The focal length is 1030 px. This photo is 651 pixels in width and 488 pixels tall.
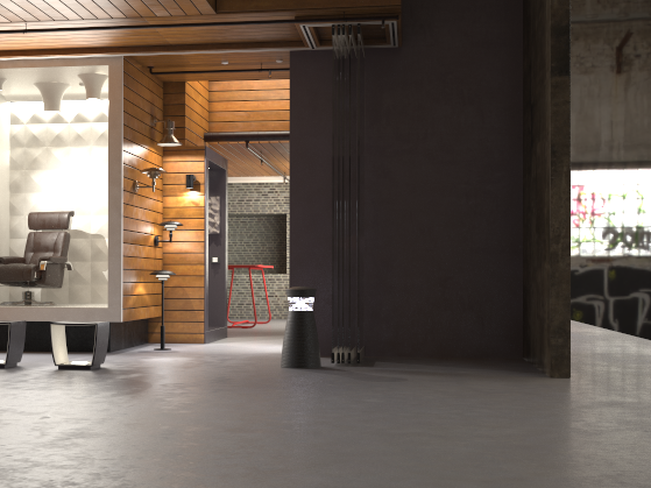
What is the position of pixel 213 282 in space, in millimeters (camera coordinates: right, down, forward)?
(-1444, 496, 13232)

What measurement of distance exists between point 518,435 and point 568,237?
3301 mm

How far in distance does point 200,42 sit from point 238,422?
5.53 meters

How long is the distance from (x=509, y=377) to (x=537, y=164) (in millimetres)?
1964

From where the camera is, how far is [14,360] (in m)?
8.63

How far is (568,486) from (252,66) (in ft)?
26.6

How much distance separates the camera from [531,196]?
9.38 metres

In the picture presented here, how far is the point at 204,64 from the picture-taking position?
11.1 metres

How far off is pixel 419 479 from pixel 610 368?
548 cm

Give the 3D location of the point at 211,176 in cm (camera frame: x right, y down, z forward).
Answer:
(-148, -87, 1328)

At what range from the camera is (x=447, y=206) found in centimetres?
1017

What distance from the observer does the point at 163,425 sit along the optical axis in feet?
17.2

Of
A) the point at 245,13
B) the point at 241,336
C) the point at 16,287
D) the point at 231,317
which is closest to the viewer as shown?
the point at 245,13

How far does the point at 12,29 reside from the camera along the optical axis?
9.42 m

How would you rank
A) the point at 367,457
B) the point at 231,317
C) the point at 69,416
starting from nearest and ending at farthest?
1. the point at 367,457
2. the point at 69,416
3. the point at 231,317

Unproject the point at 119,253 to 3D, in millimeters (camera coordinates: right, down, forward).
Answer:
(-2077, 93, 10276)

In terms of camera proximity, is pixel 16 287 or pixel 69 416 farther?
pixel 16 287

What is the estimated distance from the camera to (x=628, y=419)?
5683 millimetres

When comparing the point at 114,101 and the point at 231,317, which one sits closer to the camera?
the point at 114,101

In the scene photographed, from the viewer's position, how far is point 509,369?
28.8ft

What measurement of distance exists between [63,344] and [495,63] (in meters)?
4.90

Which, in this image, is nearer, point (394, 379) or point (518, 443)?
point (518, 443)

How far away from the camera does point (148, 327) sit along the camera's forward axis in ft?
39.3
